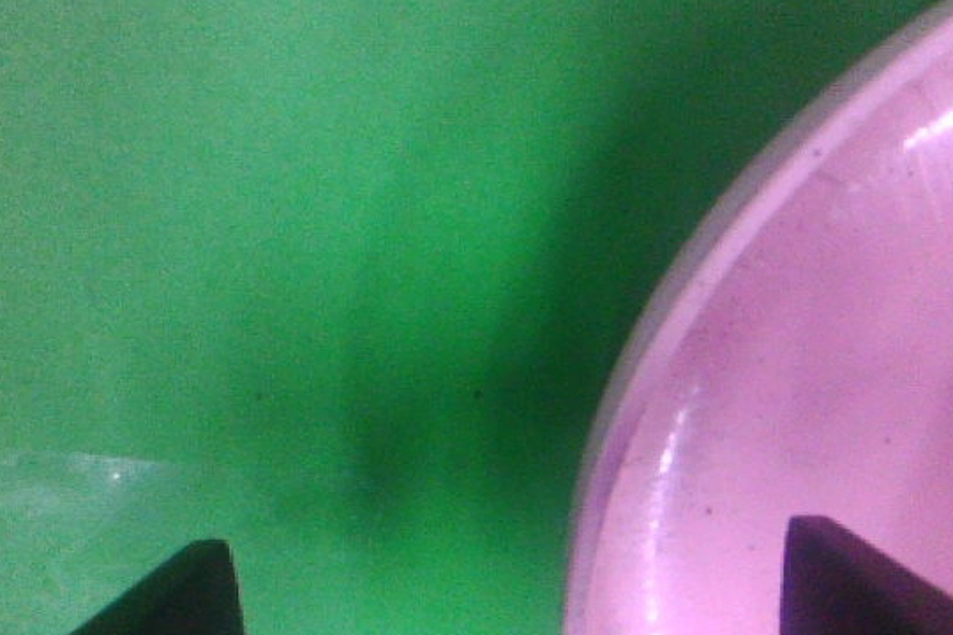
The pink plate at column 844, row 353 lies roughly 6.7 centimetres from the fingertips.
